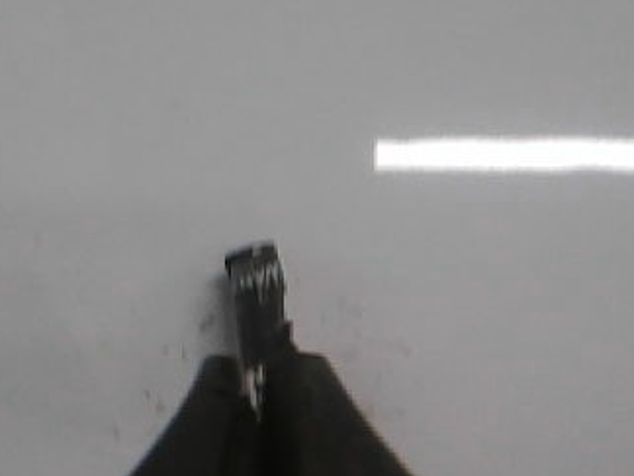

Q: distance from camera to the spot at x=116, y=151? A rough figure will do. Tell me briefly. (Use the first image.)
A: Roughly 38 cm.
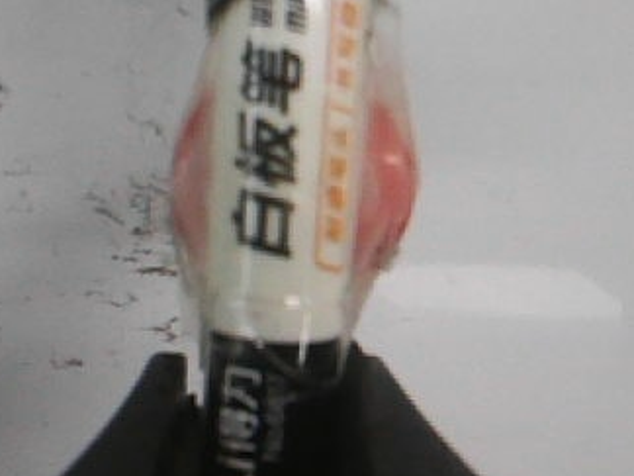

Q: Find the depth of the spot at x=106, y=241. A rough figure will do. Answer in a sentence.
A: The depth is 20 cm.
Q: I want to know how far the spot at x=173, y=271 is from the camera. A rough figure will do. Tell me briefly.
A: About 20 cm.
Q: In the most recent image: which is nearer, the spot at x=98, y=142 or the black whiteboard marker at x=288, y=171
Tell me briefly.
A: Closer: the black whiteboard marker at x=288, y=171
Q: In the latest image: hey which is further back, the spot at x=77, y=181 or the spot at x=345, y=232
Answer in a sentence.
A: The more distant is the spot at x=77, y=181.
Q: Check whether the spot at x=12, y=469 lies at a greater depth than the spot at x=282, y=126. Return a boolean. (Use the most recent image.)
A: true
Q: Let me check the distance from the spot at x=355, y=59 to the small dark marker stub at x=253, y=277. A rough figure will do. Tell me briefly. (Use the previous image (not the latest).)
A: About 9 cm, straight-line.
